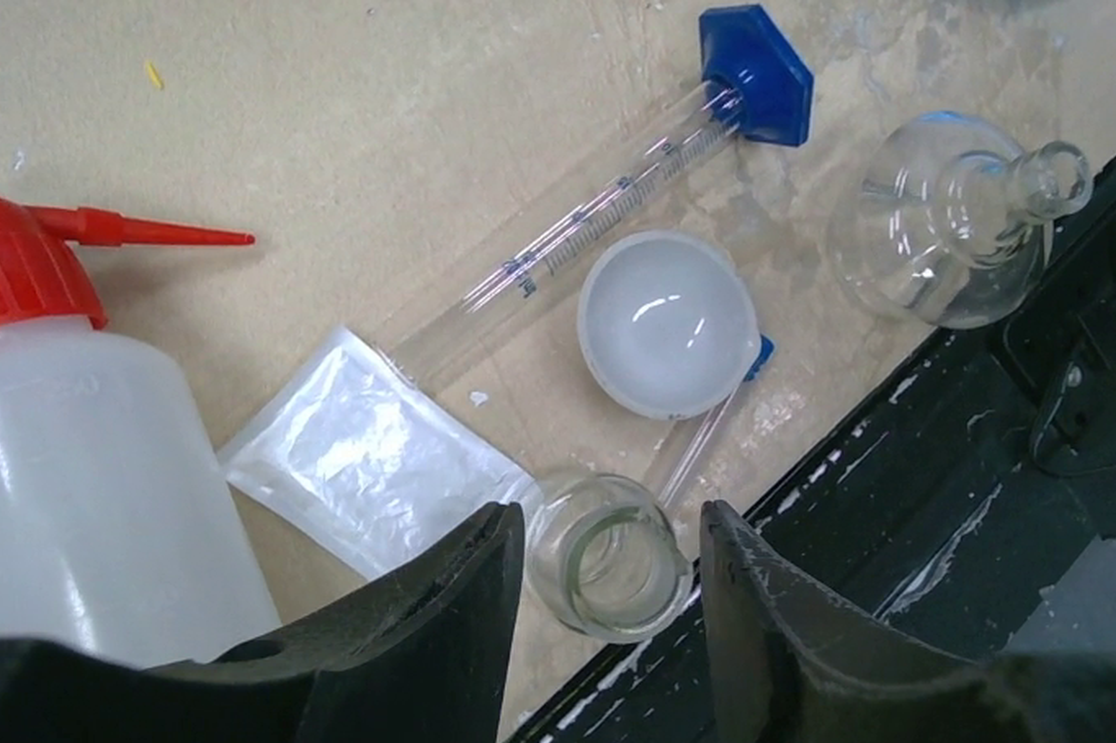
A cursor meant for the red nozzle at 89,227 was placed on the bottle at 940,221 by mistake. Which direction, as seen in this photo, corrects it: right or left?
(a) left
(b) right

a

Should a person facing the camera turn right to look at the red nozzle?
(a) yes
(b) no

a

